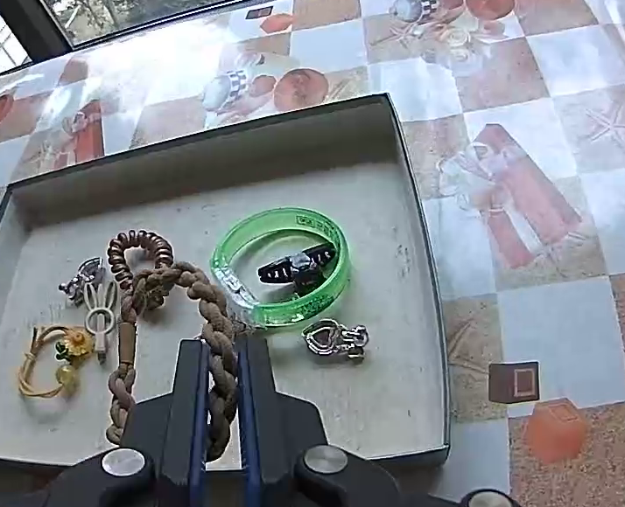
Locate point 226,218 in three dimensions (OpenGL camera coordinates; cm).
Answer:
(-5.3, 2.1, -33.2)

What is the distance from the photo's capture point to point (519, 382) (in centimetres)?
23.8

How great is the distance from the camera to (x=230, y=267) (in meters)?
0.285

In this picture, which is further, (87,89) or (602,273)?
(87,89)

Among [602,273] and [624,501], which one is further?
[602,273]

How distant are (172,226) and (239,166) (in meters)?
0.059

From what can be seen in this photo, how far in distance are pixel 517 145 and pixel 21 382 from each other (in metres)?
0.335

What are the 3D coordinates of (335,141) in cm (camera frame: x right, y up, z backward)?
(1.5, 7.0, -33.3)

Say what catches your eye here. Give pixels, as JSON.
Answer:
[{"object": "brown braided rope bracelet", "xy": [185, 290]}, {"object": "green bangle", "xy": [285, 268]}, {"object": "grey tray", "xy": [417, 255]}]

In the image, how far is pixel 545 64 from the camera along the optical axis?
33.5cm

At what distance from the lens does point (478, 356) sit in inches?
9.91

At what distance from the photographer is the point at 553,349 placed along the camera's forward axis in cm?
24.1

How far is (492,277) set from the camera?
0.271m

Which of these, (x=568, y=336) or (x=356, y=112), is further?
(x=356, y=112)

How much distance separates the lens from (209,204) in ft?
1.120

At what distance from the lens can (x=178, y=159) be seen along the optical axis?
0.345m

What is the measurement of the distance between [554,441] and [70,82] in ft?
1.684

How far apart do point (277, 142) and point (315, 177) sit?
1.31 inches
